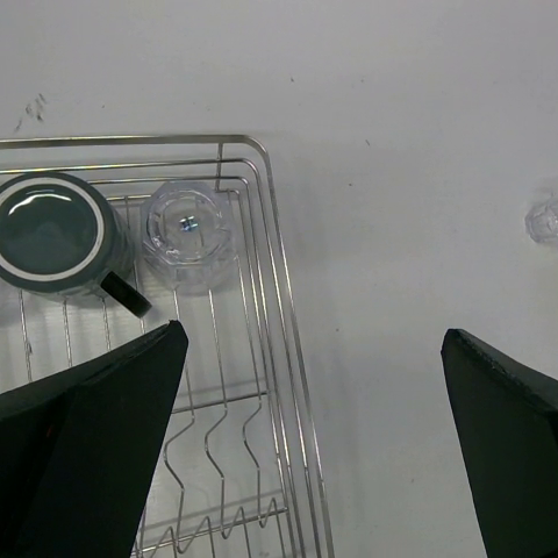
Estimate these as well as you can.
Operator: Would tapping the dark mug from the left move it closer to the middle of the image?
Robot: yes
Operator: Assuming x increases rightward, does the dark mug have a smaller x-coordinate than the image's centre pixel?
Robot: yes
